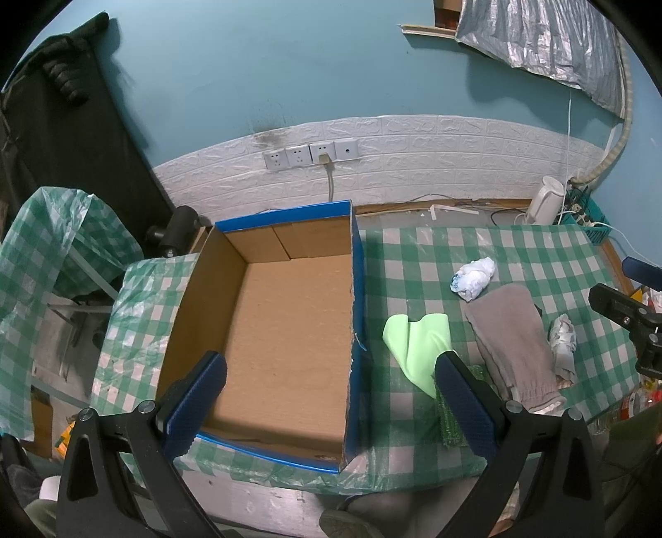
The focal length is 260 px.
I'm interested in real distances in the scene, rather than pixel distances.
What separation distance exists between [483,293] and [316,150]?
0.710 metres

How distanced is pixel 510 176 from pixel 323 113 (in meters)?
0.802

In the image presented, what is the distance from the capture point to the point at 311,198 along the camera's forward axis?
981 millimetres

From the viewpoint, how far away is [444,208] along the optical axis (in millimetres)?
970

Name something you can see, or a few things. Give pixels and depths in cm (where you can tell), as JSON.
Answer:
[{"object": "white crumpled cloth", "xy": [473, 276], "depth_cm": 33.1}, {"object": "empty blue cardboard box", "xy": [356, 290], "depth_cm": 26.1}, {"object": "light green cloth", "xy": [418, 343], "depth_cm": 31.1}, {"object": "grey garment", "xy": [513, 343], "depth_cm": 25.8}, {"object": "white sock", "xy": [563, 339]}]

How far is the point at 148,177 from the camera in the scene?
0.781m

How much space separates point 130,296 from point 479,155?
1188 mm

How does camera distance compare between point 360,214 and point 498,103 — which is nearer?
point 498,103

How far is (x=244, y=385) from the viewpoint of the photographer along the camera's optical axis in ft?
1.077

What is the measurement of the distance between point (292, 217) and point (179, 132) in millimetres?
747

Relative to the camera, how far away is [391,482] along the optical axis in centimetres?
21.4

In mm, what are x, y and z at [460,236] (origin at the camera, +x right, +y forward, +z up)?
(236, 408, 76)

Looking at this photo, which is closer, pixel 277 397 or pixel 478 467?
pixel 478 467

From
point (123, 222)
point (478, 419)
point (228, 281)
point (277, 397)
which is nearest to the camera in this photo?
point (478, 419)

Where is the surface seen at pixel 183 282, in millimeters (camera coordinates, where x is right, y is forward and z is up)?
(-301, 465, -8)

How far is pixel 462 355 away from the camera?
0.310m

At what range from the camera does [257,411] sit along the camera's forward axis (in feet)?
0.992

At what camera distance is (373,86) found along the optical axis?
1.985 feet
